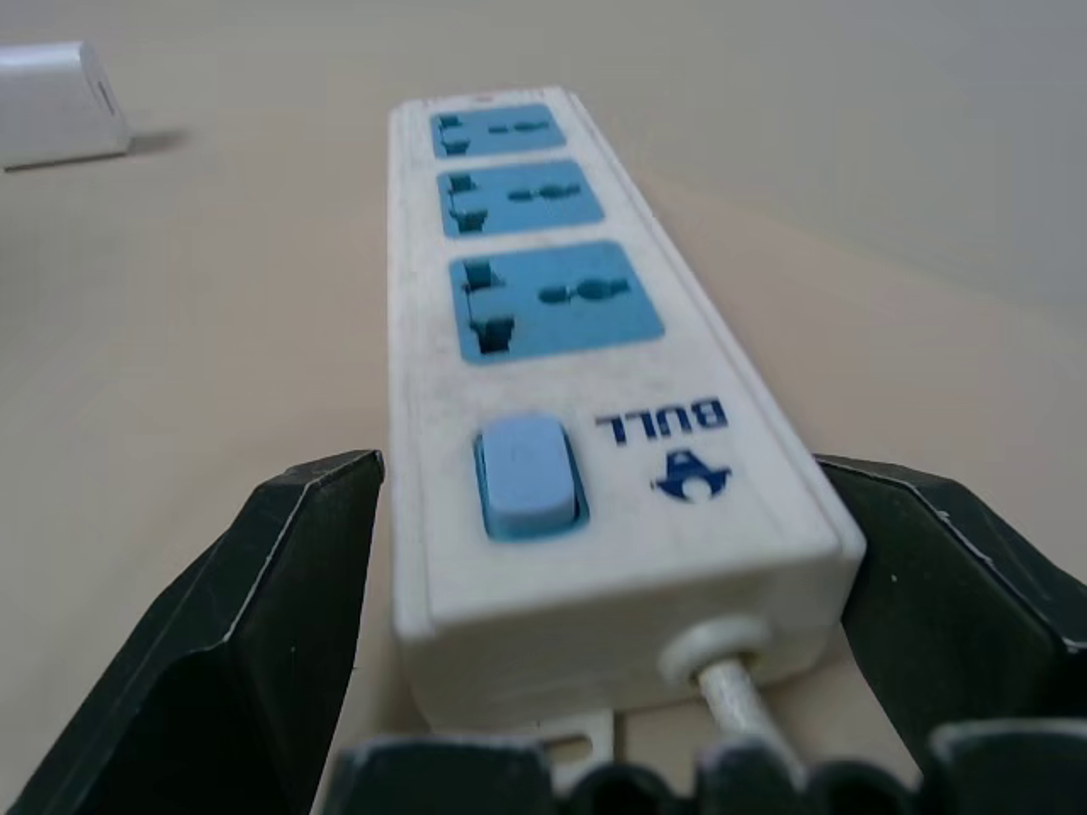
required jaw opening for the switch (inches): 0.4
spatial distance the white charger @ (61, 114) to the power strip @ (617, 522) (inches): 10.7
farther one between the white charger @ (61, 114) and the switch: white charger
